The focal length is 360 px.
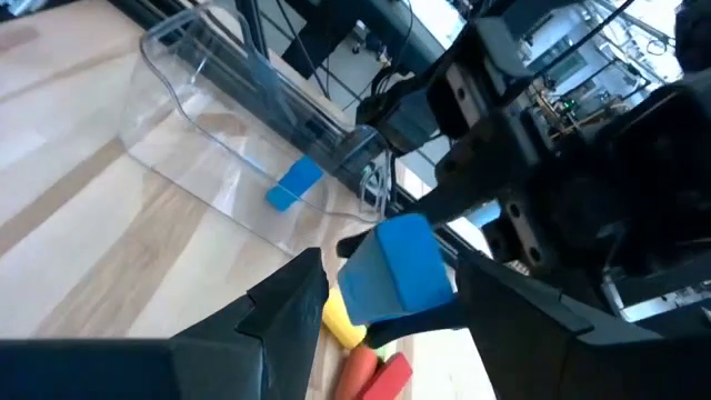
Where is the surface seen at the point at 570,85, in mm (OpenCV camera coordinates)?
(2059, -1167, 3547)

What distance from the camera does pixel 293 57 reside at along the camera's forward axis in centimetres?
70.4

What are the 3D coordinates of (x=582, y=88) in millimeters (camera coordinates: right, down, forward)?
(2166, -1127, 3523)

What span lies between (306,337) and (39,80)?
36.9cm

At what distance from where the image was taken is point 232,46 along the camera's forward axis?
42.5cm

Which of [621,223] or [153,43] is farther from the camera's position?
[153,43]

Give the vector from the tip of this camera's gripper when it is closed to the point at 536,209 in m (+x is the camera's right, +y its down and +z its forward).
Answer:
(0.064, -0.016, 0.045)

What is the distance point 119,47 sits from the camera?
1.267 ft

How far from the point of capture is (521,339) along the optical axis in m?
0.076

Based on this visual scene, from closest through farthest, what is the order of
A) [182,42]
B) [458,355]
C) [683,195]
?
[683,195], [182,42], [458,355]

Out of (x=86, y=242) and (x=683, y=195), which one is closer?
(x=683, y=195)

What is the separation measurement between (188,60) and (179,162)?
0.515ft

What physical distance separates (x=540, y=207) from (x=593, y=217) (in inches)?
0.89

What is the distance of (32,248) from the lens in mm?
243

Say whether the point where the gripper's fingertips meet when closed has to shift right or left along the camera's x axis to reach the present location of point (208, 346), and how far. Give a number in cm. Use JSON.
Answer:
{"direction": "left", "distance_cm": 2.9}

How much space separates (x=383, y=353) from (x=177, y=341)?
0.371 meters

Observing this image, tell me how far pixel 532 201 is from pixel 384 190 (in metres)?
0.400

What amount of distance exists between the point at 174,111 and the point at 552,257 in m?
0.393

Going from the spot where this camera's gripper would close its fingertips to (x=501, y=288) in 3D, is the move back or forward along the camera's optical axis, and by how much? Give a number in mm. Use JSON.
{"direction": "back", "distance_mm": 27}

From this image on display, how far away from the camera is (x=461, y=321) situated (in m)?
0.127

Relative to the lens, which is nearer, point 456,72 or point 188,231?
point 456,72

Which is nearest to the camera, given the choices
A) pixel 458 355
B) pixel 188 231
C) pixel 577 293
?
pixel 577 293

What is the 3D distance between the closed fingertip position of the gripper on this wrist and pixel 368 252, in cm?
1.0

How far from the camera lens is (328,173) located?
52.6 cm

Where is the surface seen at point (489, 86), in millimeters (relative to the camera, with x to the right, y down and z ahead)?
(57, -52, 161)

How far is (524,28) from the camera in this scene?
15.89 inches

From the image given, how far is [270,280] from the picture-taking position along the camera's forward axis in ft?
0.272
